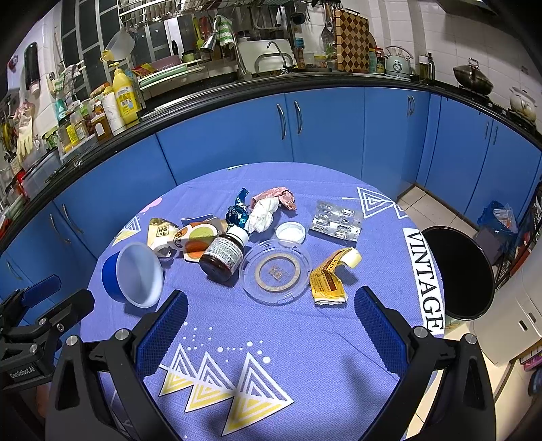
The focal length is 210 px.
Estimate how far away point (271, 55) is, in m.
0.76
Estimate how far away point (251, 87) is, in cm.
47.2
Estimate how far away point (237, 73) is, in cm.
75.0
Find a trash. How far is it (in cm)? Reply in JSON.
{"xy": [326, 287], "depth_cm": 21.7}
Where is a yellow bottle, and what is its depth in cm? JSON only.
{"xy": [123, 88], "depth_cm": 49.4}
